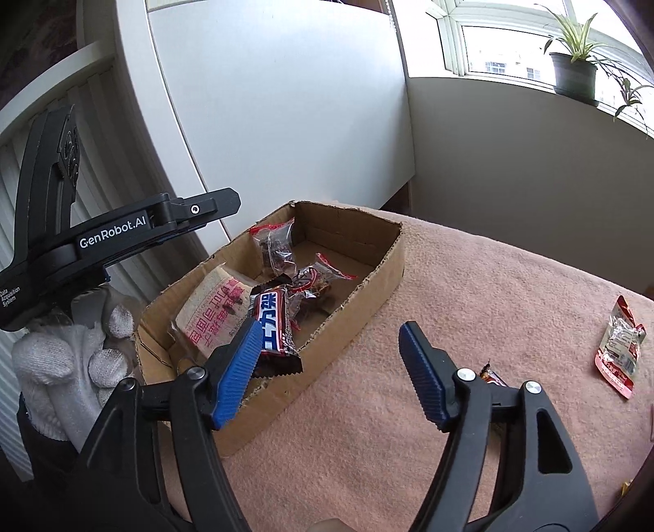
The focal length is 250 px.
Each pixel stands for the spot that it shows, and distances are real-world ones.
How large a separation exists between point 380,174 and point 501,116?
1.254 feet

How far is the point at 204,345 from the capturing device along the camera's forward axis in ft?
0.635

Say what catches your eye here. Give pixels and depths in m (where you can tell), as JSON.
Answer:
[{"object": "small dark wrapper", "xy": [491, 377]}, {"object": "pink cloth", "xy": [450, 286], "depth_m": 0.238}, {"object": "shallow cardboard box", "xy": [368, 282], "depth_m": 0.186}, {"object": "red-and-silver snack packet", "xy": [619, 347]}, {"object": "blue-and-white label", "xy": [274, 324], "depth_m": 0.154}]

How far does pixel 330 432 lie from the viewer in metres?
0.157

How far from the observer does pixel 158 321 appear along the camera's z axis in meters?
0.227

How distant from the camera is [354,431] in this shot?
154 mm

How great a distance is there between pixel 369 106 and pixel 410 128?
23.2cm

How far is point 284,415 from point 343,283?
0.150 meters

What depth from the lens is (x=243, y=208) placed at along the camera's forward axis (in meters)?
0.341

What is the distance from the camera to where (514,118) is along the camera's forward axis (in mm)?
436

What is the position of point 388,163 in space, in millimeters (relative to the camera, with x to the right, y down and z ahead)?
(158, -247, 612)

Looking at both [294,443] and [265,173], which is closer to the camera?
[294,443]

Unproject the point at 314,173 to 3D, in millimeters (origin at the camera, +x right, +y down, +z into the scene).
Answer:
(-24, -150, 430)

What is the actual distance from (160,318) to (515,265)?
409 mm

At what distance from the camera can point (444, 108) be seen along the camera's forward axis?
0.553 m

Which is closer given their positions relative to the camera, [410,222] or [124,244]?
[124,244]

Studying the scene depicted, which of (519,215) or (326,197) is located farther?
(519,215)

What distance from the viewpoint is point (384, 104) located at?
1.714 ft
